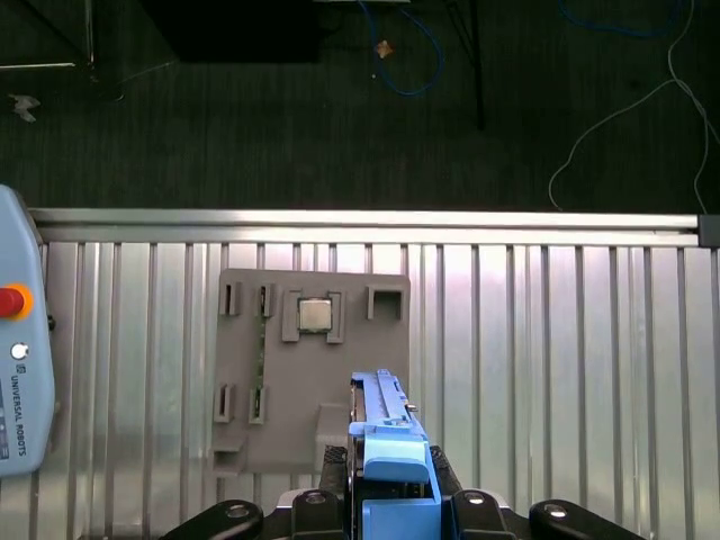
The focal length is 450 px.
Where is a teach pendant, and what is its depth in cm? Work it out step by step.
Position in the image: (17, 371)
Opposite edges: (27, 210), (27, 474)
Apparent size = 474 - 210 = 264 px
Actual size ≈ 26.6 cm
Depth = focal length * actual size / apparent size = 450 * 26.6 / 264 = 45.3 cm
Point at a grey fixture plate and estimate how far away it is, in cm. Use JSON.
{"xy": [311, 371], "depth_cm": 47.6}
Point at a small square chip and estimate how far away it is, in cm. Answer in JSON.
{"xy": [317, 315], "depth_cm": 46.8}
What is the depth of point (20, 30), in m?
1.290
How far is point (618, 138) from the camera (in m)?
1.360
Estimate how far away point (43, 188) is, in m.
1.288
